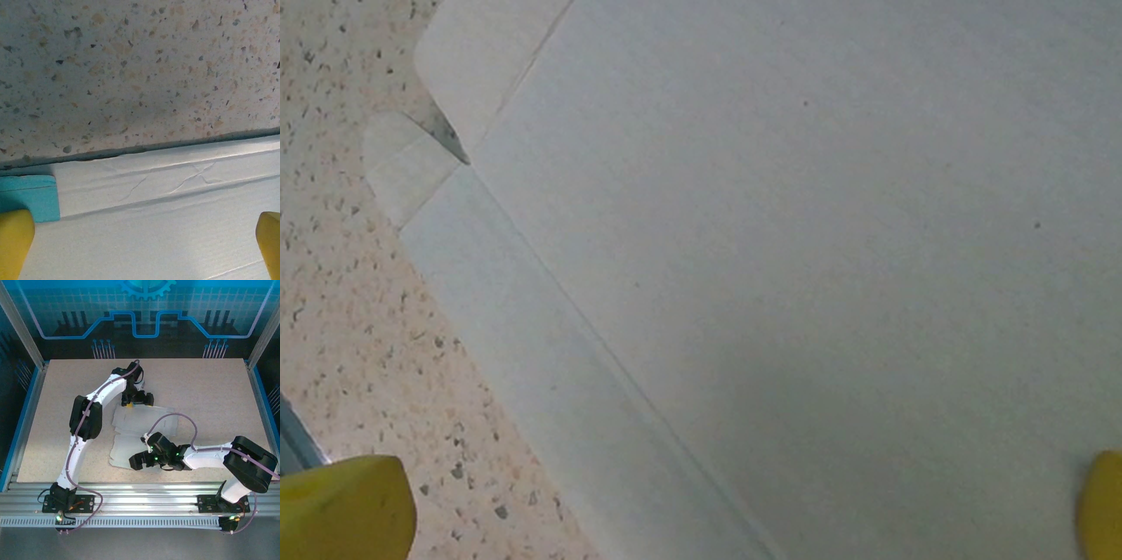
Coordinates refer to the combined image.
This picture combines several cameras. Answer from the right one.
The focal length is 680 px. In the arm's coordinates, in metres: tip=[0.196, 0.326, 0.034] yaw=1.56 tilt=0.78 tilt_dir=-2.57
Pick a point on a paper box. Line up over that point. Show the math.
Paper box: pixel (875, 164)
Where the gripper would land: (820, 463)
Gap right in the image ≈ 0.012 m
Gap up in the image ≈ 0.050 m
Image right, in the arm's axes = (cos(yaw), sin(yaw)) = (cos(1.56), sin(1.56)) = (0.011, 1.000)
Image up, in the arm's axes = (-sin(yaw), cos(yaw)) = (-1.000, 0.011)
Move = gap right × image right + gap up × image up = 0.012 × (0.011, 1.000) + 0.050 × (-1.000, 0.011) = (-0.050, 0.013) m
Target = tip + move = (0.196, 0.326) + (-0.050, 0.013) = (0.146, 0.339) m
Distance to move = √((-0.050)² + 0.013²) = 0.052 m
Lined up before moving (within 0.02 m)? 0.052 ≥ 0.02, so no
